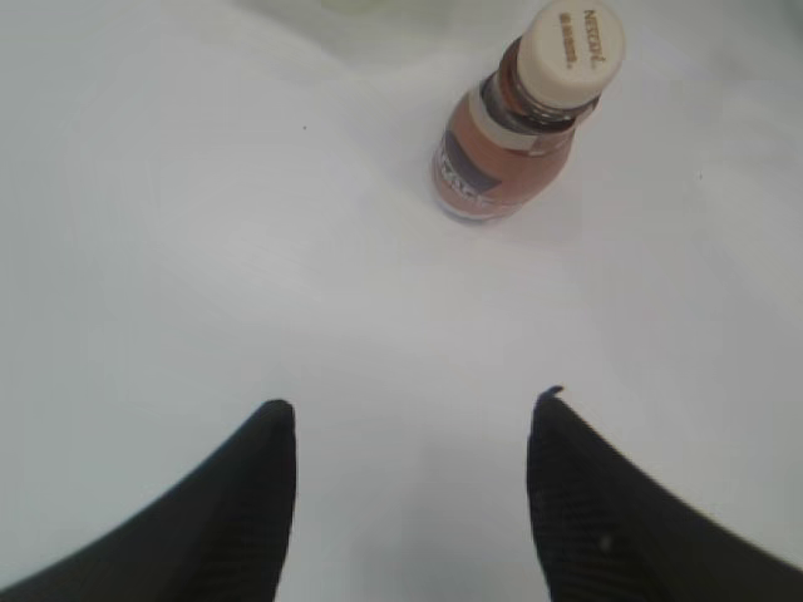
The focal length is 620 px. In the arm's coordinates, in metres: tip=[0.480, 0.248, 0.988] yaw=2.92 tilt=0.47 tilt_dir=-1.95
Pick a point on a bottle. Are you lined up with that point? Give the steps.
Bottle: pixel (506, 144)
Going straight down, the gripper lands at: (376, 374)
Error right in the image ≈ 0.048 m
Error up in the image ≈ 0.098 m
Image right, in the arm's axes = (cos(yaw), sin(yaw)) = (cos(2.92), sin(2.92)) = (-0.976, 0.220)
Image up, in the arm's axes = (-sin(yaw), cos(yaw)) = (-0.220, -0.976)
Move = error right * image right + error up * image up = 0.048 * (-0.976, 0.220) + 0.098 * (-0.220, -0.976) = (-0.068, -0.085) m
Target = tip + move = (0.480, 0.248) + (-0.068, -0.085) = (0.412, 0.163) m
Length of the move = sqrt((-0.068)^2 + (-0.085)^2) = 0.109 m
Lined up (within 0.02 m)? 0.109 >= 0.02, so no
